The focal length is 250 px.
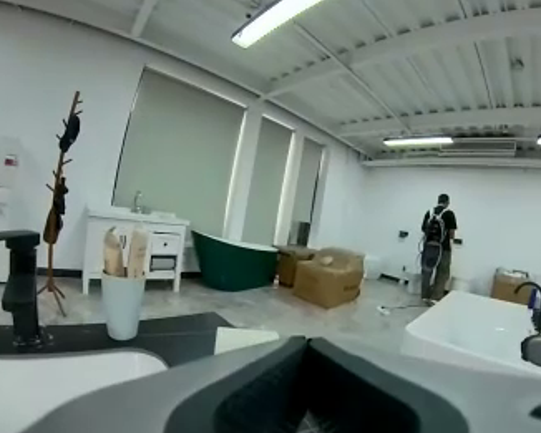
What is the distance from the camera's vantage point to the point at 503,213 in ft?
11.055

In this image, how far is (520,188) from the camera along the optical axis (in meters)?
3.163

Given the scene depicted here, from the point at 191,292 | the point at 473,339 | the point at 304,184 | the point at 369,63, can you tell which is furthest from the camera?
the point at 304,184

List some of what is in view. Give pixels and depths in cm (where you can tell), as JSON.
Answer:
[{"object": "faucet", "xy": [24, 287]}, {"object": "tub", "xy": [477, 325], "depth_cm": 145.8}]

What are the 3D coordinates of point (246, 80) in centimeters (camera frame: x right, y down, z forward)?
(-36.8, -188.4, 324.7)

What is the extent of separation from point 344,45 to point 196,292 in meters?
3.188

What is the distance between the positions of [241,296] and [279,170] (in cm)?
227.7

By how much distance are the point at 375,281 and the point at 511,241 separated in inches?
107.28

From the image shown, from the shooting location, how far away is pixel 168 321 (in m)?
0.520

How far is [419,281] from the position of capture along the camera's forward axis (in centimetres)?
394.6

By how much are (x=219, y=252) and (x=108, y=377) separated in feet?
8.666

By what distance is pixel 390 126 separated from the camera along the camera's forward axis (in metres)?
3.738

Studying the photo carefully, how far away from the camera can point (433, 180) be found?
174.30 inches

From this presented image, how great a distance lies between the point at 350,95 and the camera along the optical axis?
336.9 centimetres

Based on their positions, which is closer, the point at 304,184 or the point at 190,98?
the point at 190,98

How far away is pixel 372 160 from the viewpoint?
5.436m

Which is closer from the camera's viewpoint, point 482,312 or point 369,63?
point 482,312

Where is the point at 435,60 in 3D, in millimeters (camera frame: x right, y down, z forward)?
(1735, -1722, 2089)
